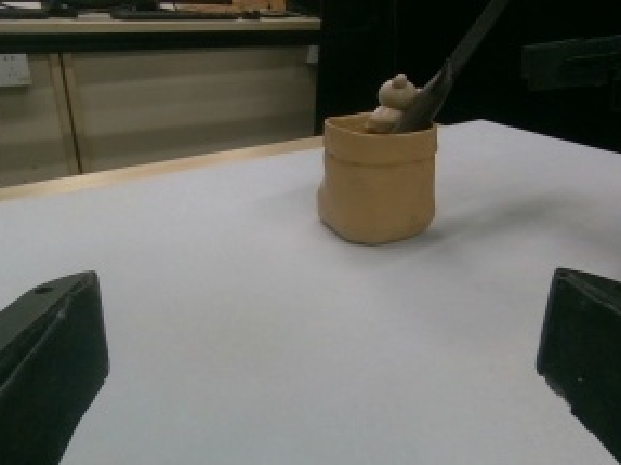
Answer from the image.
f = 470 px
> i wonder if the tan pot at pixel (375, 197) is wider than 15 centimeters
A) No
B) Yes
A
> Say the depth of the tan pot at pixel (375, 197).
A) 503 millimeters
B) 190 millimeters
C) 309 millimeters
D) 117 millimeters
C
